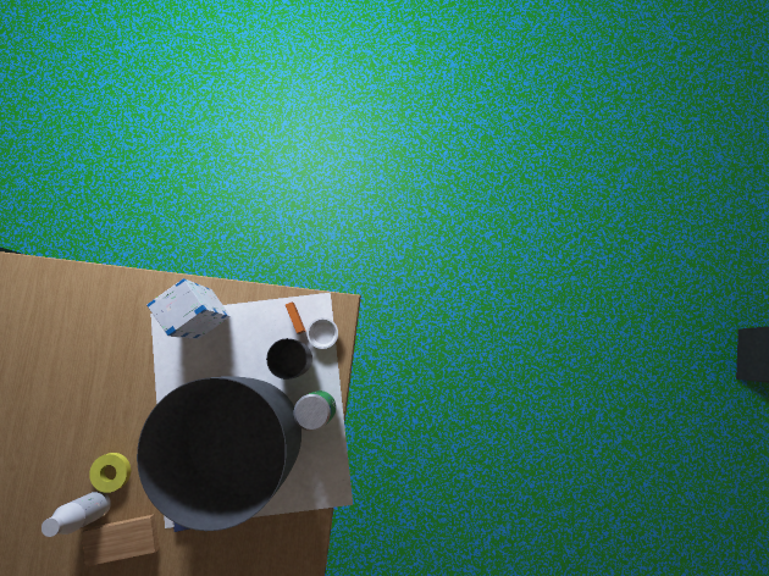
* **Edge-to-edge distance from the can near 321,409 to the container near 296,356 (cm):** 3.8
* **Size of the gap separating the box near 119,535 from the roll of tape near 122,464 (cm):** 6.0
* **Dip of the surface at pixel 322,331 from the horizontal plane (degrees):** 1
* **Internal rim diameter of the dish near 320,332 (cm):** 5.5
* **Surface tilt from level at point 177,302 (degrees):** 0
